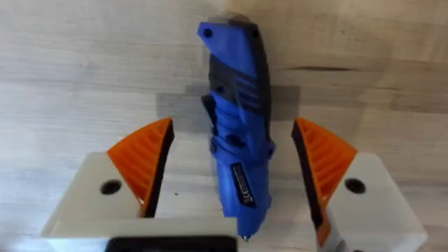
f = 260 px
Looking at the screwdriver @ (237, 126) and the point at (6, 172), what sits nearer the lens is the screwdriver @ (237, 126).
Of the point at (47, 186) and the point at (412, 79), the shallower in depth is the point at (412, 79).
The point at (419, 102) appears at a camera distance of 23.1 centimeters.
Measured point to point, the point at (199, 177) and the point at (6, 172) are 20.7 centimeters apart.
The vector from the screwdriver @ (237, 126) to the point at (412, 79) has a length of 15.9 centimeters.
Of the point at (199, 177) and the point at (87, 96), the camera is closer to the point at (87, 96).
